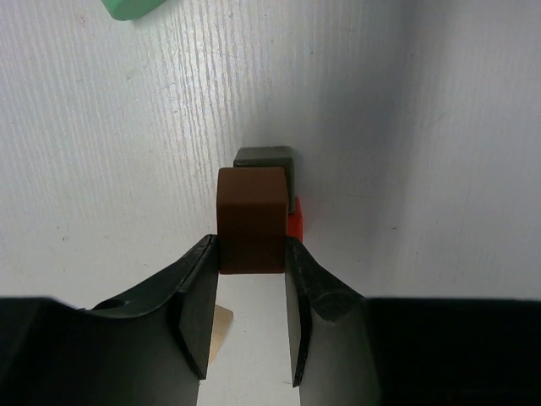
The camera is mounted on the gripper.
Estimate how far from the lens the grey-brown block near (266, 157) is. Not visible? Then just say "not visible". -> The grey-brown block near (266, 157) lies at roughly 16.0 cm from the camera.
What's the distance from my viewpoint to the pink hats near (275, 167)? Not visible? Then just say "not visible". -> not visible
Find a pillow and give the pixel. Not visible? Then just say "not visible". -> not visible
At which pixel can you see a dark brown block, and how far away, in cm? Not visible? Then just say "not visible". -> (251, 216), 13.9 cm
